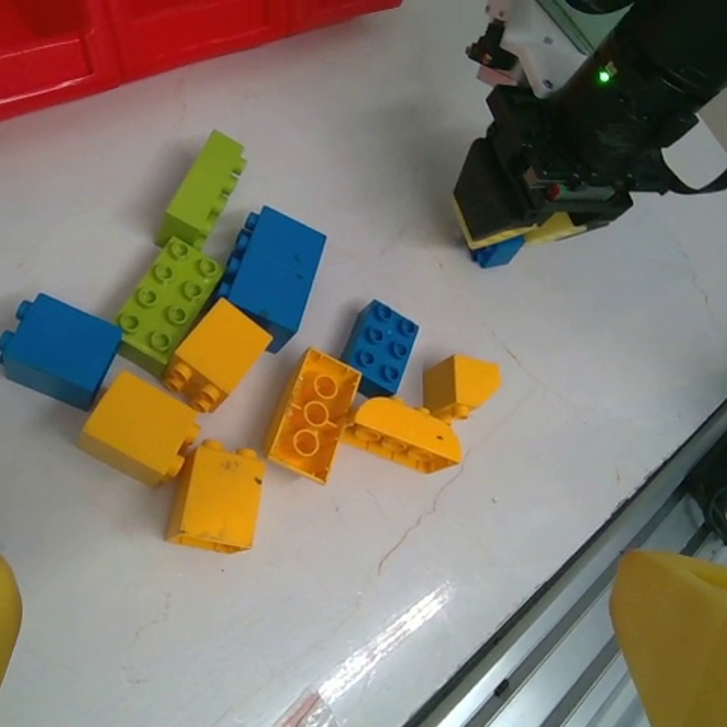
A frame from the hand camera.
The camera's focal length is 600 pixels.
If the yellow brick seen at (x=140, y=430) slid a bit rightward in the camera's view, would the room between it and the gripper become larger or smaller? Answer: Smaller.
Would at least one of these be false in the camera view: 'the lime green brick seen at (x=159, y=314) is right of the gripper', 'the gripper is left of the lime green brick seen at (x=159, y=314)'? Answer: Yes.
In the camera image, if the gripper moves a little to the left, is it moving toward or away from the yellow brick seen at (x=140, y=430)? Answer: Toward.
